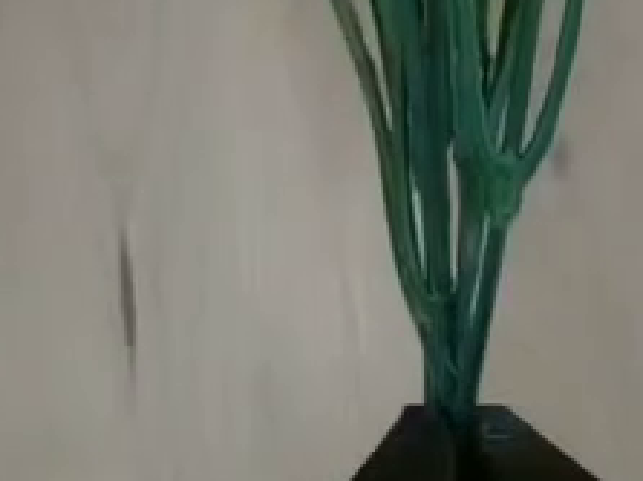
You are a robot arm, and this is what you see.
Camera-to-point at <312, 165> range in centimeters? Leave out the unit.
17.9

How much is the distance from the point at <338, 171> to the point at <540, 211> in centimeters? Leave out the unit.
3.8

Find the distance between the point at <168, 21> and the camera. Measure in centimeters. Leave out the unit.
18.6

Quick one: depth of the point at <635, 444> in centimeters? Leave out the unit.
16.6

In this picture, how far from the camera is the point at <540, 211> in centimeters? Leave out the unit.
17.3

